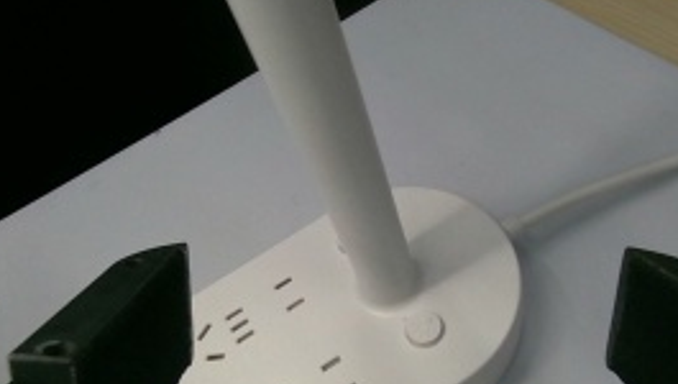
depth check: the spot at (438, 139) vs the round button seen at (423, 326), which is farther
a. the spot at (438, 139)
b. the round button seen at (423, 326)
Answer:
a.
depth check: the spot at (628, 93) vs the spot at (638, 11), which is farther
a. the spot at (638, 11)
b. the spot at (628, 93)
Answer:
a.
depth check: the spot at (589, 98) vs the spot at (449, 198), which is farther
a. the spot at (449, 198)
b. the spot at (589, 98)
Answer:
b.
